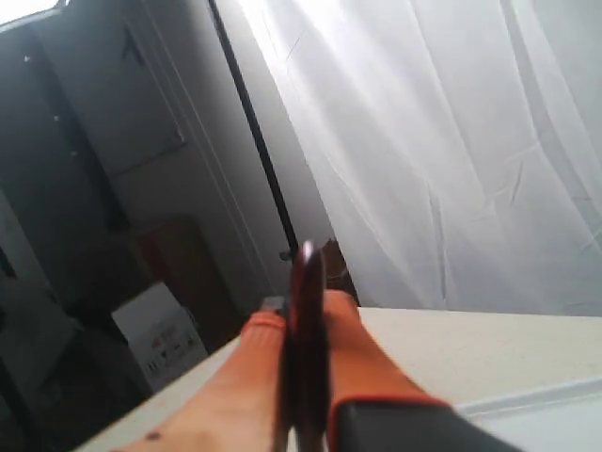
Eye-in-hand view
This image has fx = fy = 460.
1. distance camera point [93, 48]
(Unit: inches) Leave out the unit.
75.0
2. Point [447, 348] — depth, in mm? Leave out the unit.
546
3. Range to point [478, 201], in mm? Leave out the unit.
706
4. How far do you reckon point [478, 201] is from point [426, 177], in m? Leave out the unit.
0.090
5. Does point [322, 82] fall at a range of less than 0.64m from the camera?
no
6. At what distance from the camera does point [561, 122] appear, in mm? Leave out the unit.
599
